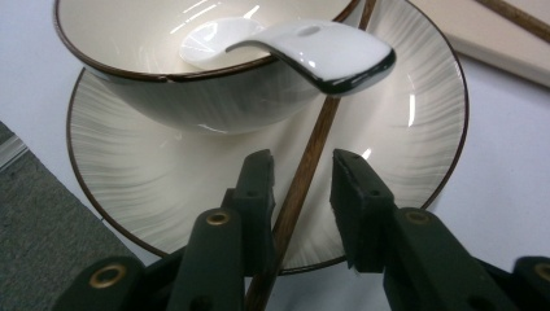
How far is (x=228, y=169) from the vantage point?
0.14 metres

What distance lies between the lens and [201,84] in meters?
0.08

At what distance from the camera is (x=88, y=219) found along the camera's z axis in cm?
79.5

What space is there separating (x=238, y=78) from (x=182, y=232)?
6.8cm

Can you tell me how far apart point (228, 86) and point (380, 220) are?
0.06 metres

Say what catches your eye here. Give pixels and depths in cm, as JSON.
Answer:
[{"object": "thin brown wooden chopstick", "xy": [305, 170], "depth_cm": 10.9}, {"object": "white dark-rimmed ceramic plate", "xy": [417, 130], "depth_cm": 13.3}]

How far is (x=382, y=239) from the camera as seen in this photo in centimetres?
7.3

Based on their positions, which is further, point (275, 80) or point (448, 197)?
point (448, 197)

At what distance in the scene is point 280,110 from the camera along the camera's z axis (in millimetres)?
100

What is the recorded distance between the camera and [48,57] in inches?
7.49

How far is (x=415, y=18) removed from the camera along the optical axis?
0.15m

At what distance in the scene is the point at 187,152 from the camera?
142mm

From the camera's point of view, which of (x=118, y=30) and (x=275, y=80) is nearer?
(x=275, y=80)

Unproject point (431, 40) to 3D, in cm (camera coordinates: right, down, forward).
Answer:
(8.0, -5.8, 14.1)

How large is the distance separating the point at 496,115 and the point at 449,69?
0.05m

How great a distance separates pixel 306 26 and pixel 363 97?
9.4 cm

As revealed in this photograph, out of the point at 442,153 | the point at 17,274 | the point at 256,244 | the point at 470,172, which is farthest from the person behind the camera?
the point at 17,274

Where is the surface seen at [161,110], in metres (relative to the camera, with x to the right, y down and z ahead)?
(-0.037, -0.015, 0.093)
